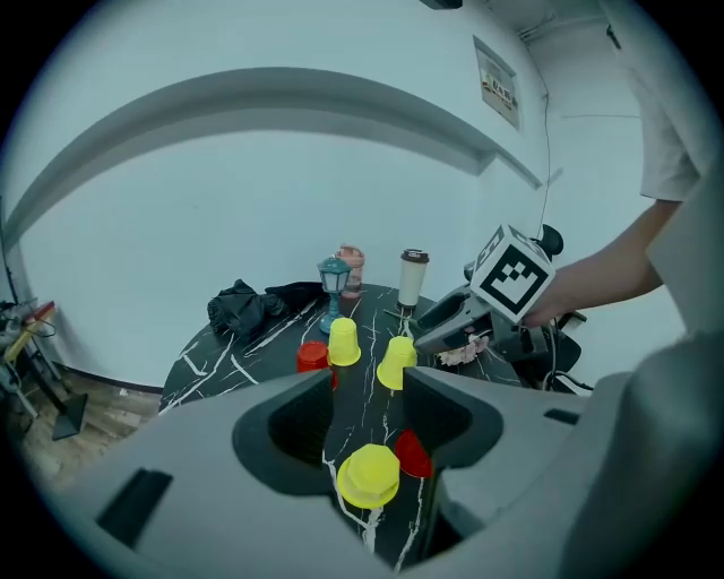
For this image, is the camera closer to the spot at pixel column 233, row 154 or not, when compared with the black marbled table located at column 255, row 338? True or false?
false
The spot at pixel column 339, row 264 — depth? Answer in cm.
37.1 cm, roughly.
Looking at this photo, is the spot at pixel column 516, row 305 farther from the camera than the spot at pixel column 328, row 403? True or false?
true
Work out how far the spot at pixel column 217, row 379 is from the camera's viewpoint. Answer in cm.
Around 24.0 cm.
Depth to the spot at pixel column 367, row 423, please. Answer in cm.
About 21.6 cm from the camera.
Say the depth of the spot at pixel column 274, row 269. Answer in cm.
63.8 cm.
